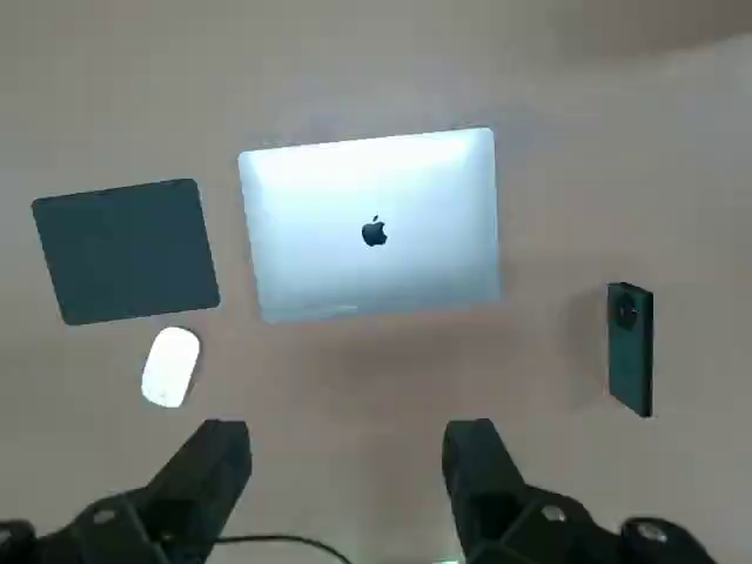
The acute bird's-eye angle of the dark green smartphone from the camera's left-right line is 83°.
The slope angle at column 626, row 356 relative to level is 84°.
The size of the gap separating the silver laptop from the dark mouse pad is 51 millimetres.
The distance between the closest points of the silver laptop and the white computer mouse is 89 millimetres.
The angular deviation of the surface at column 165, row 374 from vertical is 89°.
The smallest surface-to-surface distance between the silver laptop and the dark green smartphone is 136 millimetres.
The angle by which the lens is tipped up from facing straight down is 11°.
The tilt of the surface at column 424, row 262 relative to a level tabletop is 1°.
